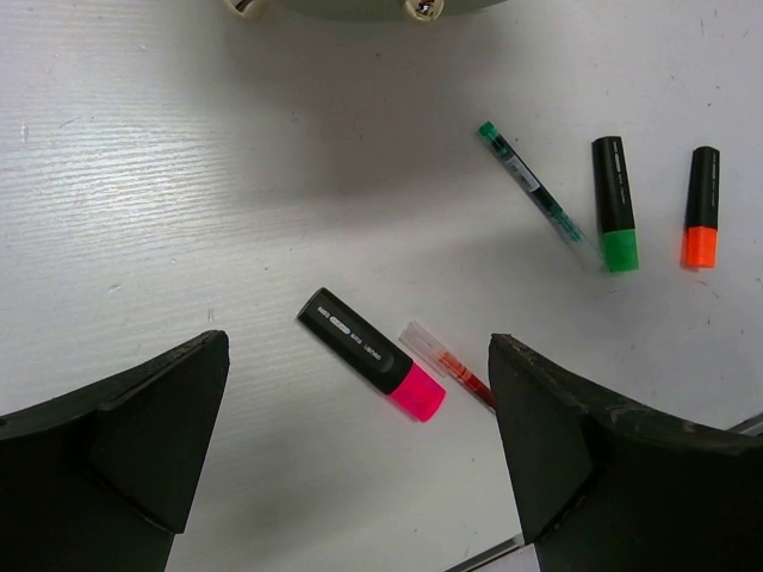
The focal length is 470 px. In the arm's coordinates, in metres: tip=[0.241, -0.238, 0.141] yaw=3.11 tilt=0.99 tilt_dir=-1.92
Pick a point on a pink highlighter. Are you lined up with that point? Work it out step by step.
Pink highlighter: pixel (372, 355)
Spot straight below the gripper: (267, 326)
Gap right in the image ≈ 0.059 m
Gap up in the image ≈ -0.018 m
Image right, in the arm's axes = (cos(yaw), sin(yaw)) = (cos(3.11), sin(3.11)) = (-1.000, 0.032)
Image up, in the arm's axes = (-sin(yaw), cos(yaw)) = (-0.032, -1.000)
Move = gap right × image right + gap up × image up = 0.059 × (-1.000, 0.032) + (-0.018) × (-0.032, -1.000) = (-0.058, 0.020) m
New position = tip + move = (0.241, -0.238) + (-0.058, 0.020) = (0.183, -0.218) m
Distance to move = √((-0.058)² + 0.020²) = 0.061 m
Lined up (within 0.02 m)? 0.061 ≥ 0.02, so no
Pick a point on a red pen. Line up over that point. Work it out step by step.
Red pen: pixel (447, 364)
Spot straight below the gripper: (267, 326)
Gap right in the image ≈ 0.116 m
Gap up in the image ≈ -0.026 m
Image right, in the arm's axes = (cos(yaw), sin(yaw)) = (cos(3.11), sin(3.11)) = (-1.000, 0.032)
Image up, in the arm's axes = (-sin(yaw), cos(yaw)) = (-0.032, -1.000)
Move = gap right × image right + gap up × image up = 0.116 × (-1.000, 0.032) + (-0.026) × (-0.032, -1.000) = (-0.115, 0.030) m
New position = tip + move = (0.241, -0.238) + (-0.115, 0.030) = (0.126, -0.208) m
Distance to move = √((-0.115)² + 0.030²) = 0.119 m
Lined up before the move (within 0.02 m)? 0.119 ≥ 0.02, so no
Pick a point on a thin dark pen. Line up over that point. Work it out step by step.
Thin dark pen: pixel (537, 194)
Spot straight below the gripper: (267, 326)
Gap right in the image ≈ 0.188 m
Gap up in the image ≈ 0.091 m
Image right, in the arm's axes = (cos(yaw), sin(yaw)) = (cos(3.11), sin(3.11)) = (-1.000, 0.032)
Image up, in the arm's axes = (-sin(yaw), cos(yaw)) = (-0.032, -1.000)
Move = gap right × image right + gap up × image up = 0.188 × (-1.000, 0.032) + 0.091 × (-0.032, -1.000) = (-0.191, -0.085) m
New position = tip + move = (0.241, -0.238) + (-0.191, -0.085) = (0.050, -0.323) m
Distance to move = √((-0.191)² + (-0.085)²) = 0.209 m
Lined up before the move (within 0.02 m)? 0.209 ≥ 0.02, so no
